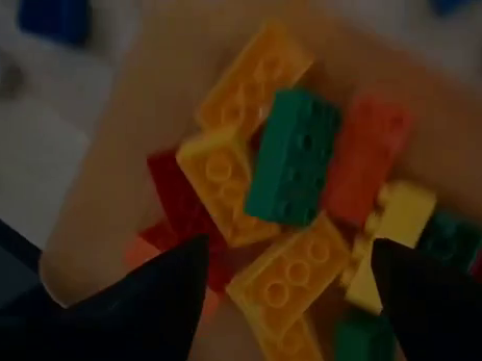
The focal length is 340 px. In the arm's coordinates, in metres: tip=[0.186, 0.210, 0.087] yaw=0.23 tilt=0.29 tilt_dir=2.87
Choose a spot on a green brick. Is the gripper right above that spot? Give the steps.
Green brick: pixel (293, 156)
Going straight down, the gripper lands at: (315, 200)
Error right in the image ≈ -0.010 m
Error up in the image ≈ 0.022 m
Image right, in the arm's axes = (cos(yaw), sin(yaw)) = (cos(0.23), sin(0.23)) = (0.974, 0.228)
Image up, in the arm's axes = (-sin(yaw), cos(yaw)) = (-0.228, 0.974)
Move = error right × image right + error up × image up = -0.010 × (0.974, 0.228) + 0.022 × (-0.228, 0.974) = (-0.015, 0.019) m
New position = tip + move = (0.186, 0.210) + (-0.015, 0.019) = (0.171, 0.229) m
Distance to move = √((-0.015)² + 0.019²) = 0.024 m
Lined up (within 0.02 m)? 0.024 ≥ 0.02, so no
